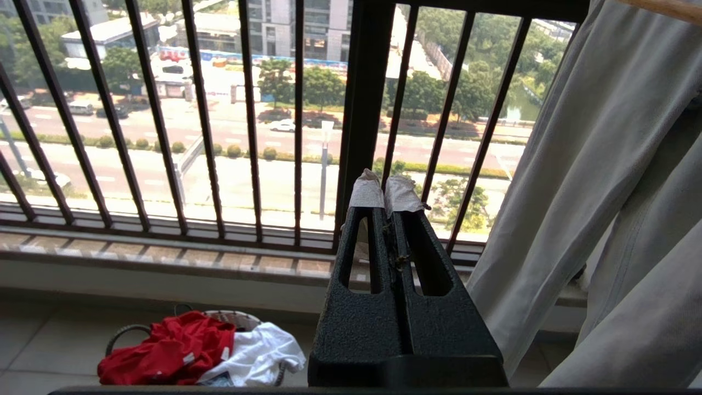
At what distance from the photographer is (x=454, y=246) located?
1.290m

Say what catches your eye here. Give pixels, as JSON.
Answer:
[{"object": "white T-shirt", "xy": [258, 351]}]
